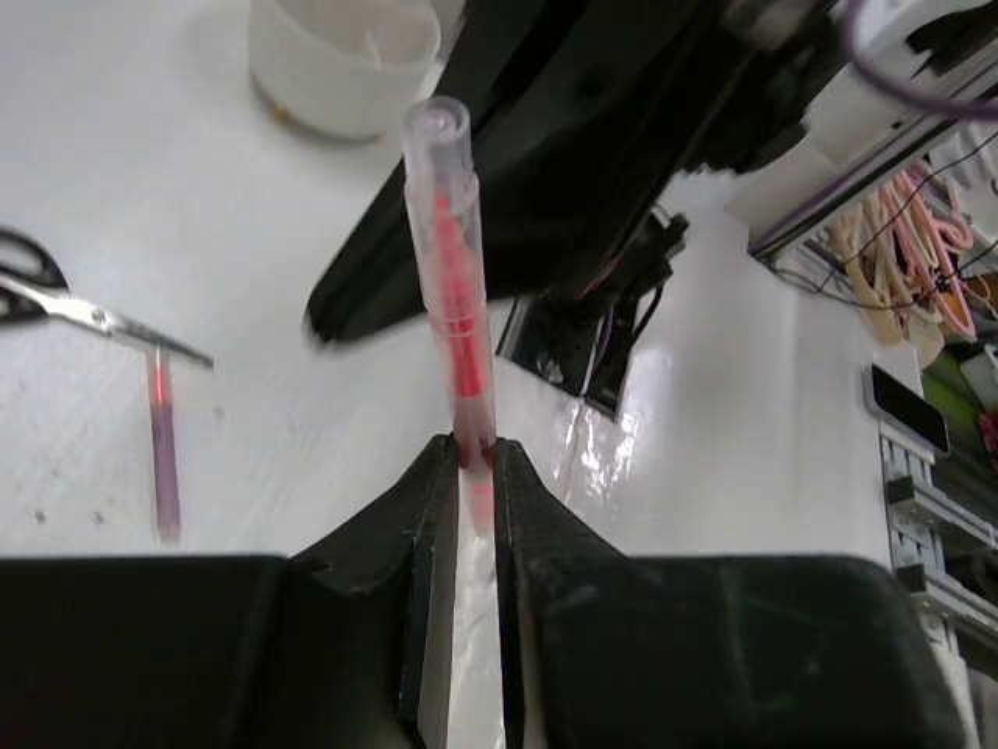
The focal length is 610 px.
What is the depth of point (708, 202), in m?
0.475
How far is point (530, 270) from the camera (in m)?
0.185
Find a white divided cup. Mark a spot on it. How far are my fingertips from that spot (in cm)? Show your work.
Where the fingertips would meet: pixel (479, 450), depth: about 14.9 cm
White divided cup: pixel (340, 63), depth: about 45.7 cm
Ahead = object depth - fingertip depth = 45.7 - 14.9 = 30.8 cm
Right of the fingertips: about -11.7 cm
Down from the fingertips: about -25.7 cm
Distance = sqrt(ahead^2 + right^2 + down^2) = sqrt(30.8^2 + (-11.7)^2 + (-25.7)^2) = 41.8 cm
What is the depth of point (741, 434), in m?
0.628
